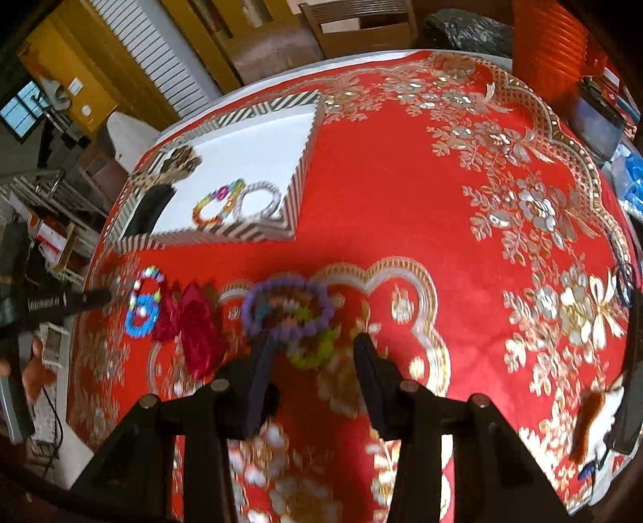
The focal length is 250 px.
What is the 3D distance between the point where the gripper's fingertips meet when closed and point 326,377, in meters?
0.047

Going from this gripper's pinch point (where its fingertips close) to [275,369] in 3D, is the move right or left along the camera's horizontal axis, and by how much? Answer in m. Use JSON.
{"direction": "left", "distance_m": 0.028}

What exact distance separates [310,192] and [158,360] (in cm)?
23.4

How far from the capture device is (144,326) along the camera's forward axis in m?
0.235

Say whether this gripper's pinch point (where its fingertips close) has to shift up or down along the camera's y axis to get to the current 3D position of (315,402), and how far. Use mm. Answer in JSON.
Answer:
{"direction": "down", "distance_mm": 52}

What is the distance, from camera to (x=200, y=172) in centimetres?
32.2

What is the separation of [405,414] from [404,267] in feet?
0.409

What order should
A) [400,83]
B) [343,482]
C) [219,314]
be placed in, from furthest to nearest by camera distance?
1. [400,83]
2. [219,314]
3. [343,482]

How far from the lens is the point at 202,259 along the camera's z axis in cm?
24.5

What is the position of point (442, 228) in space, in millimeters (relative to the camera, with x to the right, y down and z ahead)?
(106, -37, 176)

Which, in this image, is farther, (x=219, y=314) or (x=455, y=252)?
(x=219, y=314)

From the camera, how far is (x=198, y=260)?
0.805ft

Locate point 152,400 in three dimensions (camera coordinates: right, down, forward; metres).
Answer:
(-0.055, 0.043, 0.064)

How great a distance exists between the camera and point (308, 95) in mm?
272

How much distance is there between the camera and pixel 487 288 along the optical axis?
0.146m

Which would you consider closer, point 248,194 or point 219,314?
point 219,314

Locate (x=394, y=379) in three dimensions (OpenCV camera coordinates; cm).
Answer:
(3.1, 3.9, 8.2)

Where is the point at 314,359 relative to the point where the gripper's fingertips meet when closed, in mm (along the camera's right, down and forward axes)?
(1, 24, 38)

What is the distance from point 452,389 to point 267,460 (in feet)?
0.464

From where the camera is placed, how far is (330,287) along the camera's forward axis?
186 millimetres

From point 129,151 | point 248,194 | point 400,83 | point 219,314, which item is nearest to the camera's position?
point 219,314

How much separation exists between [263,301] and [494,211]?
0.214 m

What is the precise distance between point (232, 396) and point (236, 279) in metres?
0.152

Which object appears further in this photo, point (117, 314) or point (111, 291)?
point (111, 291)

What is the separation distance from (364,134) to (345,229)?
0.136 meters

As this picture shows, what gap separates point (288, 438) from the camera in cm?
14.8

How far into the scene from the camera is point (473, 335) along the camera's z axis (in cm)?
13.8
